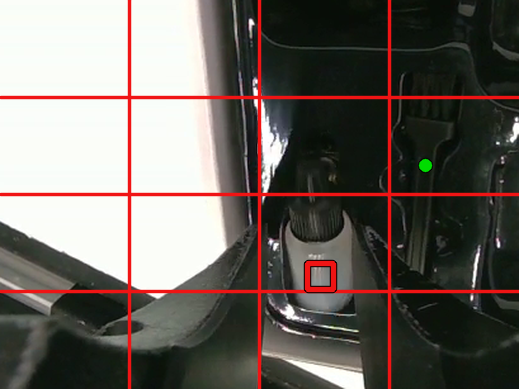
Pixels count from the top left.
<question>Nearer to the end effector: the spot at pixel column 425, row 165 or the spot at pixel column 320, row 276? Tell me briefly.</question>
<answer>The nearer one: the spot at pixel column 320, row 276.</answer>
